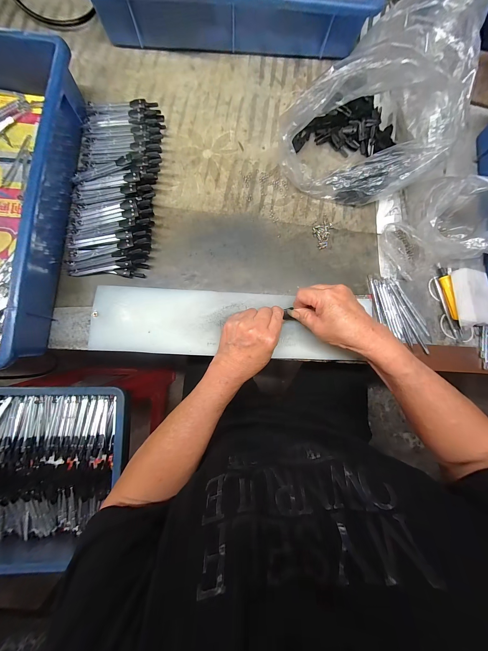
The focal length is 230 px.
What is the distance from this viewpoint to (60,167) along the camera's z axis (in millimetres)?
336

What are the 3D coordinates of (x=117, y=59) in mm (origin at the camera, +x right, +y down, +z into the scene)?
(-205, -430, 378)

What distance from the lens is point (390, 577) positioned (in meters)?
0.15

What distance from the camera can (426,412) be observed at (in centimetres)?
25.6

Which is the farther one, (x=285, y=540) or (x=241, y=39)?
(x=241, y=39)

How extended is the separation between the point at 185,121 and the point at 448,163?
446 millimetres

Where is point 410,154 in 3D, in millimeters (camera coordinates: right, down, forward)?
(226, -231, 317)

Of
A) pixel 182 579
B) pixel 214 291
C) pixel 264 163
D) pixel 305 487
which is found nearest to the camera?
pixel 182 579

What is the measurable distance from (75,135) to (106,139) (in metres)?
0.05

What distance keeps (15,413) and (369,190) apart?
71.0cm

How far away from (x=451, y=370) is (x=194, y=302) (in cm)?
43.0

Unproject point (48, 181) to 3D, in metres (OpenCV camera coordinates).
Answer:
(-0.270, -0.199, 0.322)

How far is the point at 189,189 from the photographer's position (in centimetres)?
36.7

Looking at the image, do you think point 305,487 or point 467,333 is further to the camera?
point 467,333

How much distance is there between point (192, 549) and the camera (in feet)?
0.59

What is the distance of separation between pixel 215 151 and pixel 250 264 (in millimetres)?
194

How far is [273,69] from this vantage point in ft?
1.28

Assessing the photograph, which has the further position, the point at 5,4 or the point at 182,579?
the point at 5,4

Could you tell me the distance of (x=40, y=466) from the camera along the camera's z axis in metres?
0.43

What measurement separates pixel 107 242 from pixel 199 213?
5.52 inches

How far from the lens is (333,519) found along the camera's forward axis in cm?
18.8

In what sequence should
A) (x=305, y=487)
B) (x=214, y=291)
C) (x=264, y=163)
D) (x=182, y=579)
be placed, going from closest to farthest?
(x=182, y=579), (x=305, y=487), (x=214, y=291), (x=264, y=163)

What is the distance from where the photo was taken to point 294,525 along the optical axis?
0.19 m
